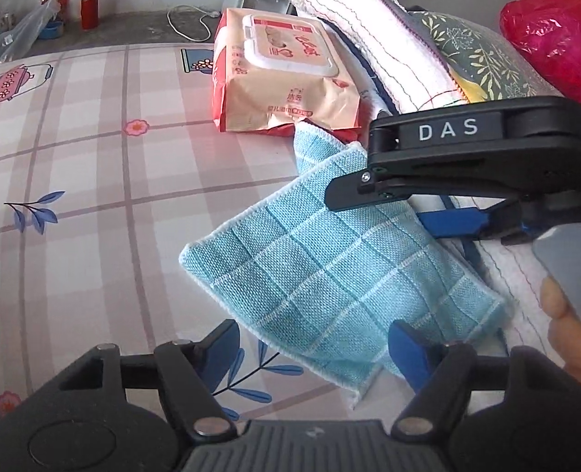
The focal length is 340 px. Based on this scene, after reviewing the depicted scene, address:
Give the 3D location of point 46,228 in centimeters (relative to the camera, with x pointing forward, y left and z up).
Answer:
(18.6, 16.1, 0.6)

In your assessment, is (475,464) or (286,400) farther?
(286,400)

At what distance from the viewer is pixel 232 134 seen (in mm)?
269

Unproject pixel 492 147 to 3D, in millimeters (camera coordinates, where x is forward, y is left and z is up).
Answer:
(94, -64, 29)

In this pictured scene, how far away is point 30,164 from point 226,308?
0.195 meters

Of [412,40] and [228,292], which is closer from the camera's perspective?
[228,292]

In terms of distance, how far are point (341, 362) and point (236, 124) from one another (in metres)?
0.178

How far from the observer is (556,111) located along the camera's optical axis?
0.255 ft

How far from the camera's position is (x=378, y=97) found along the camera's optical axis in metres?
0.287

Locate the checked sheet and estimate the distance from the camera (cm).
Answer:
(80,162), 22.0 cm

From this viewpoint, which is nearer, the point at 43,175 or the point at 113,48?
the point at 43,175

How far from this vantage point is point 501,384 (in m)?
0.073

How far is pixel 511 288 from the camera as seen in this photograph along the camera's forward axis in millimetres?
197

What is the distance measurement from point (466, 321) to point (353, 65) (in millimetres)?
264

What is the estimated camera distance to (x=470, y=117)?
101mm

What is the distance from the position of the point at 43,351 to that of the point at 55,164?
13.9 centimetres

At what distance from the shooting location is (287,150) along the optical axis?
0.272 metres

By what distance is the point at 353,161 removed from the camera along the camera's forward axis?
0.724ft
